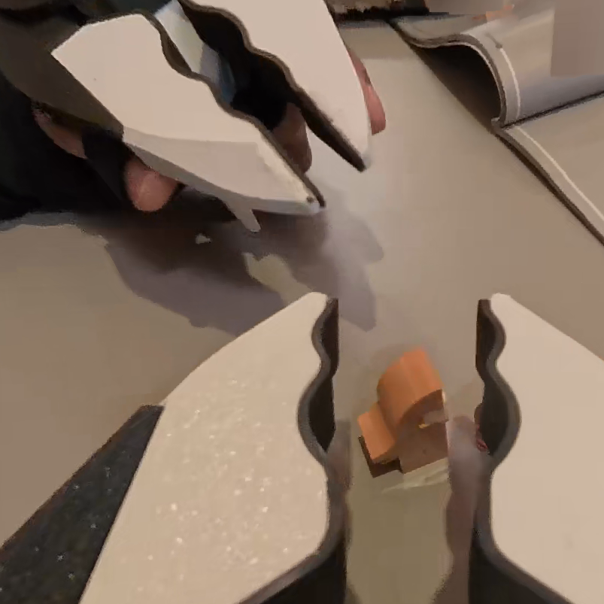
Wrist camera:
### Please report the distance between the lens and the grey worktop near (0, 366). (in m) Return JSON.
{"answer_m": 0.264}

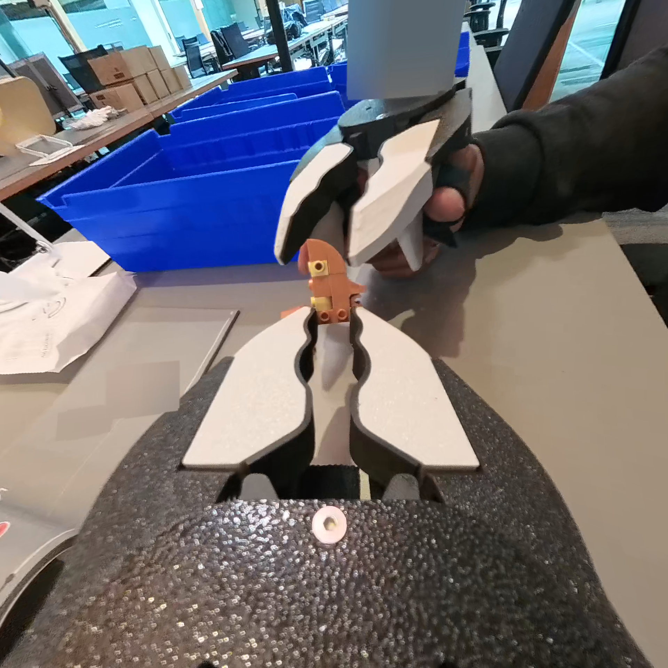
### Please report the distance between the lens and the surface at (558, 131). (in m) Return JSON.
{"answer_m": 0.225}

